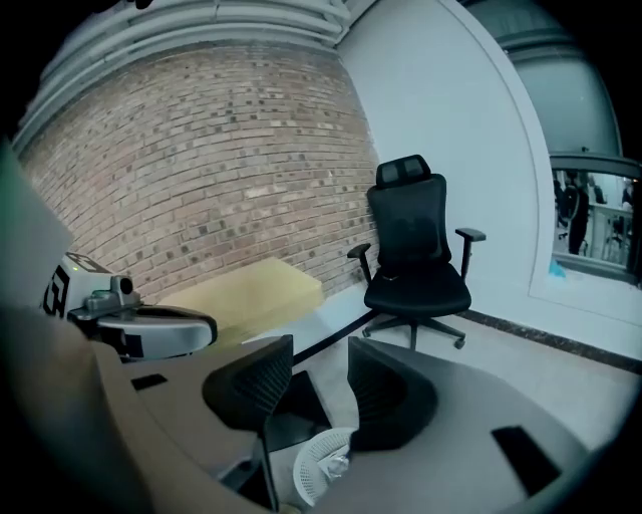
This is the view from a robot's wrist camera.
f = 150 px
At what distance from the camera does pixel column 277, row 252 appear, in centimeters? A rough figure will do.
It's 82 cm away.

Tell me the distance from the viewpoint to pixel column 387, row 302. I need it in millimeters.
Estimated at 659 mm.

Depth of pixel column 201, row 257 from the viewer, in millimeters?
I'd say 637 mm.

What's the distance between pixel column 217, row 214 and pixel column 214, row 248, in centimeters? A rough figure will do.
The distance is about 17 cm.

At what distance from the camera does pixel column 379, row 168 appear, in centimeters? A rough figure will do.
88 cm.

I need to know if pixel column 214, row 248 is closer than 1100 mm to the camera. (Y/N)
Y

